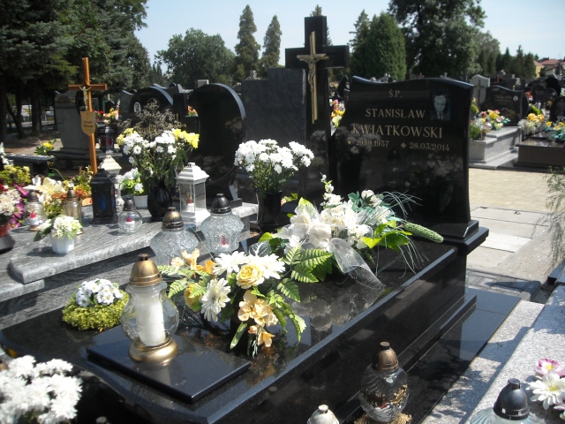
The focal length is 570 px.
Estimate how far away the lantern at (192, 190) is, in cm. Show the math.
Opposite edges: (192, 162), (193, 223)
Actual size ≈ 35.9 cm
Size in pixels = √((193 − 192)² + (223 − 162)²) = 61 px
Depth = focal length × actual size / size in pixels = 570 × 35.9 / 61 = 335.5 cm
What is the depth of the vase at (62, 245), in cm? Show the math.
Opposite edges: (51, 245), (74, 245)
Actual size ≈ 11.1 cm
Size in pixels = 74 − 51 = 23 px
Depth = focal length × actual size / size in pixels = 570 × 11.1 / 23 = 275.1 cm
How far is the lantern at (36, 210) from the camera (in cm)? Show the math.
Opposite edges: (28, 193), (38, 226)
Actual size ≈ 19.0 cm
Size in pixels = √((38 − 28)² + (226 − 193)²) = 34 px
Depth = focal length × actual size / size in pixels = 570 × 19.0 / 34 = 318.5 cm
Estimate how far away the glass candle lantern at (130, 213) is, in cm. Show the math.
Opposite edges: (129, 197), (129, 233)
Actual size ≈ 19.8 cm
Size in pixels = 233 − 197 = 36 px
Depth = focal length × actual size / size in pixels = 570 × 19.8 / 36 = 313.5 cm
